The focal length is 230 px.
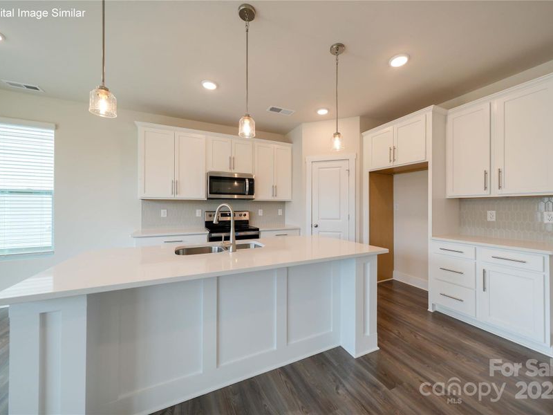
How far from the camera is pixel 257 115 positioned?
3.59m

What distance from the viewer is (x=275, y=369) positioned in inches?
69.2

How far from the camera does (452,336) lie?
2139mm

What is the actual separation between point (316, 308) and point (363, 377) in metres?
0.57

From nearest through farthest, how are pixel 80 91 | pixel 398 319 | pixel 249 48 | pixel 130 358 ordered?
pixel 130 358, pixel 249 48, pixel 398 319, pixel 80 91

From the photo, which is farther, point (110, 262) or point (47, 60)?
point (47, 60)

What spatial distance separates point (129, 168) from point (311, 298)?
3220 mm

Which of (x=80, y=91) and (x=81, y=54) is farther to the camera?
(x=80, y=91)

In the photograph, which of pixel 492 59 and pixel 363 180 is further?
pixel 363 180

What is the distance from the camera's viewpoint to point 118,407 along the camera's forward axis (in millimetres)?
1346

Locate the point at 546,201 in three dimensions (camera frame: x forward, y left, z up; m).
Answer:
(2.19, -2.73, 0.06)

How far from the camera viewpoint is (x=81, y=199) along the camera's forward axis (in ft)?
10.6

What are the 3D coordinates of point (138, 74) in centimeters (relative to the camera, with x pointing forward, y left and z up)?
(252, 151, 146)

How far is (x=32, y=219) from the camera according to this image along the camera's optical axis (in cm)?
304

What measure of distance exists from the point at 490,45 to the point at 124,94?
400 centimetres

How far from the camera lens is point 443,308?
2592 mm

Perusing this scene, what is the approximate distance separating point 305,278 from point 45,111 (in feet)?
13.0

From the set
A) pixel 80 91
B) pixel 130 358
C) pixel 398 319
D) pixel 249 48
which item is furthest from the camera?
pixel 80 91

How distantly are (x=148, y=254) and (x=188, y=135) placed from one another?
231cm

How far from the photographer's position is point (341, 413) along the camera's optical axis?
137 cm

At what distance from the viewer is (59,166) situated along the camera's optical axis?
3.13 metres

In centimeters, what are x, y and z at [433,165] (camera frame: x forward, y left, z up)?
(263, -188, 50)

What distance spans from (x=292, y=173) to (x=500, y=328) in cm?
329
